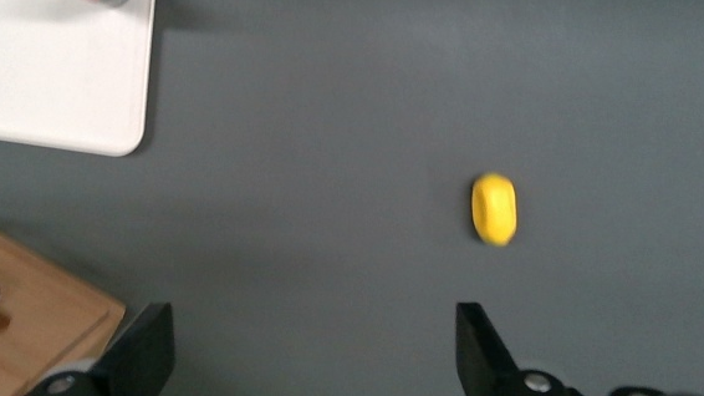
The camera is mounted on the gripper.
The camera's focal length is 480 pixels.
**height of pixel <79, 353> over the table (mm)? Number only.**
128

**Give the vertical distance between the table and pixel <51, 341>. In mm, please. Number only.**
133

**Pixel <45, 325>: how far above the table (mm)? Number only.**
118

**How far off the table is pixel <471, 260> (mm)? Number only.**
0

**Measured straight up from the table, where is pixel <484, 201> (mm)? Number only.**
33

